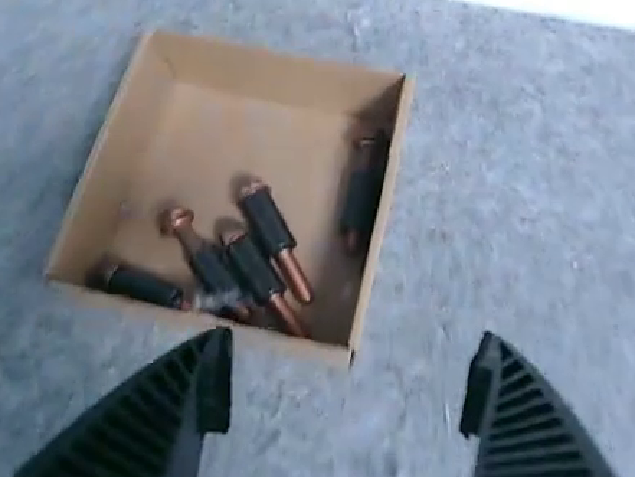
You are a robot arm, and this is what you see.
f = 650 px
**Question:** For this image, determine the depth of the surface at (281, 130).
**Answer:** Approx. 15.0 inches.

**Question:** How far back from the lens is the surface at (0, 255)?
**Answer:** Approx. 14.0 inches.

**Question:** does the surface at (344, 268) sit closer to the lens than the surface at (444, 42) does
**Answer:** Yep.

